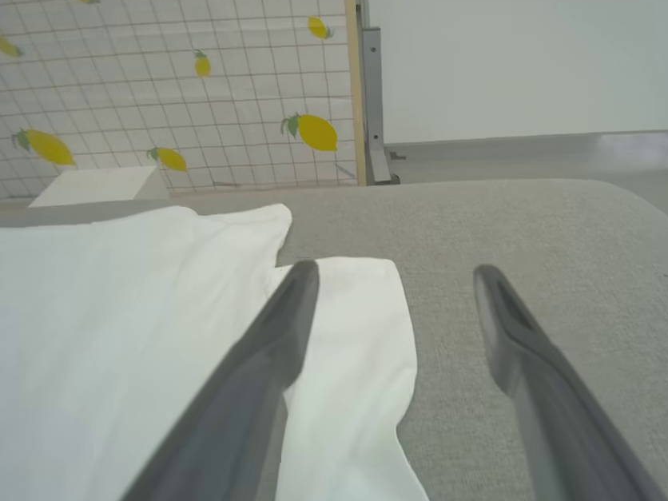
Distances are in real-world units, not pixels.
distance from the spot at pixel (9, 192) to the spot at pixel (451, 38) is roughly 43.4 inches
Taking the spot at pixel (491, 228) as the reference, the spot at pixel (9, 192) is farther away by 26.4 inches.
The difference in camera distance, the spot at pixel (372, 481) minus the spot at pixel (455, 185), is -8.3 inches.
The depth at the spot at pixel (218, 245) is 13.2 inches.
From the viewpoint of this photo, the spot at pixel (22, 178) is 38.4 inches away.
